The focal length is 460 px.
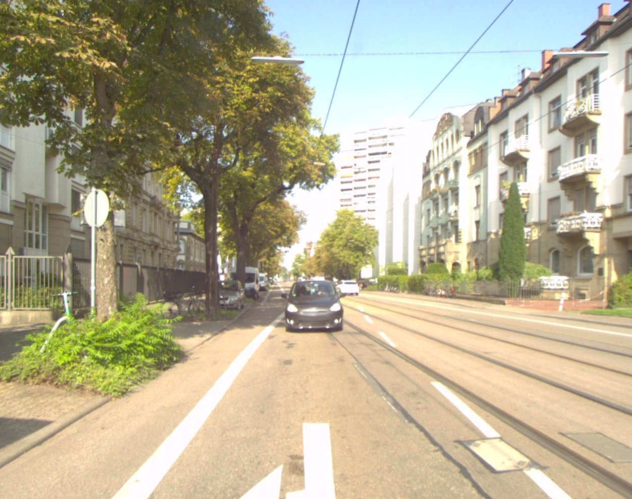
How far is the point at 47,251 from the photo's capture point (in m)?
25.1

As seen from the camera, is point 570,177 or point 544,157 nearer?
point 570,177

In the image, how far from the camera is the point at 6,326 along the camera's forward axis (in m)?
13.8

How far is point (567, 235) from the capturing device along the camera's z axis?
30389 millimetres

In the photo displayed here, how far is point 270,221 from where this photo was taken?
45.8 m

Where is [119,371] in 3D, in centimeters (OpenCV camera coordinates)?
(-302, 187, 671)

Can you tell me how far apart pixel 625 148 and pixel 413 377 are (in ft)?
87.5

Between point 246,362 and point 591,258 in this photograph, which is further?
point 591,258

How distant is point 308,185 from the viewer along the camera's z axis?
28.6 m

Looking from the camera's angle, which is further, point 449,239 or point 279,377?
point 449,239

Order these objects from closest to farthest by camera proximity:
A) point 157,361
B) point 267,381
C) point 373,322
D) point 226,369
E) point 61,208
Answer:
1. point 267,381
2. point 157,361
3. point 226,369
4. point 373,322
5. point 61,208

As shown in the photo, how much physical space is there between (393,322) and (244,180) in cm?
1245

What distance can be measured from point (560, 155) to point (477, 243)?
541 inches

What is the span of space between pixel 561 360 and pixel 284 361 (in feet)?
18.4

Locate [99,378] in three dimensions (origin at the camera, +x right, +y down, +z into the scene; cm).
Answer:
(-319, 190, 644)

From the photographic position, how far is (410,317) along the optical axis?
19383 mm

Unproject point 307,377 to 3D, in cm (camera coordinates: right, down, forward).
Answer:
(-17, 215, 752)

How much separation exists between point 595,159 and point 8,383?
31361 millimetres

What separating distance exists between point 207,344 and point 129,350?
5.00m

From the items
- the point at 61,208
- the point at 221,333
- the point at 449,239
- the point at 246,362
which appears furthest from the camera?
the point at 449,239

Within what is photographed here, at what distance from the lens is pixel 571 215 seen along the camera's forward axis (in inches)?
1164

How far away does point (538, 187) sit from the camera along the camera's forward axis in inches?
1415

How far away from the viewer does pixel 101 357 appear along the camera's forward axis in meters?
6.36
